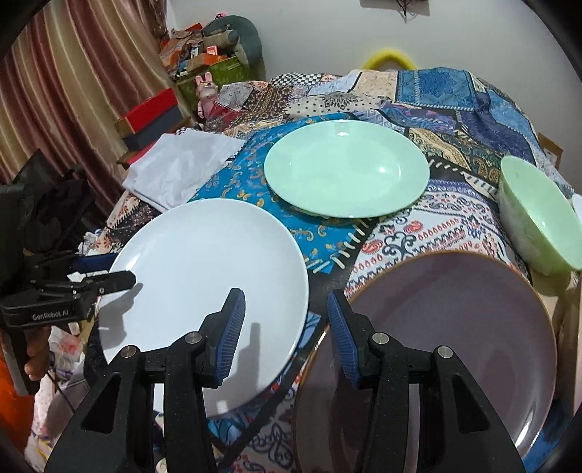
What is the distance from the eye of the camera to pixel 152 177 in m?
0.579

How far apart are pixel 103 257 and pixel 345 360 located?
0.814 ft

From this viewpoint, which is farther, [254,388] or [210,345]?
[254,388]

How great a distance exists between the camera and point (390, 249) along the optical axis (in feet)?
0.509

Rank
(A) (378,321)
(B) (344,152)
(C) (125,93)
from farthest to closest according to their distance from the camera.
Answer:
(C) (125,93) > (B) (344,152) > (A) (378,321)

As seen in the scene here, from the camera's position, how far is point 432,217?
0.520 feet

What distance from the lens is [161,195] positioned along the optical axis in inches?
22.05

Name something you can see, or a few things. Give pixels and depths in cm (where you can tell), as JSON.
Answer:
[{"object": "purple-grey plate", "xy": [447, 338], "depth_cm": 9.9}, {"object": "yellow handle", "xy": [389, 56]}, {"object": "green plate", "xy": [346, 167], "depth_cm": 23.7}, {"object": "green bowl", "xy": [542, 226]}, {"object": "white plate", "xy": [204, 287], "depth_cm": 17.6}, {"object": "pink toy rabbit", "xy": [207, 91], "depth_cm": 75.2}]

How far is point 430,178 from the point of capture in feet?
0.634

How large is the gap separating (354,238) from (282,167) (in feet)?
0.392

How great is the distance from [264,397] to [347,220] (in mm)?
157

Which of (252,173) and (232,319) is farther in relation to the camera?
(252,173)

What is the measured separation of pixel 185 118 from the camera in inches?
34.54

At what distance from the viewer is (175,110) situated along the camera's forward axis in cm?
81.0

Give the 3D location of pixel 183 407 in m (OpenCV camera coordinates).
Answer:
(-0.027, 0.045, 0.044)

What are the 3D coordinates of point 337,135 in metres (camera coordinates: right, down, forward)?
(0.070, -0.143, 0.273)

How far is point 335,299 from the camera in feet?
0.347

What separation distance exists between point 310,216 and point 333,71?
150.9cm
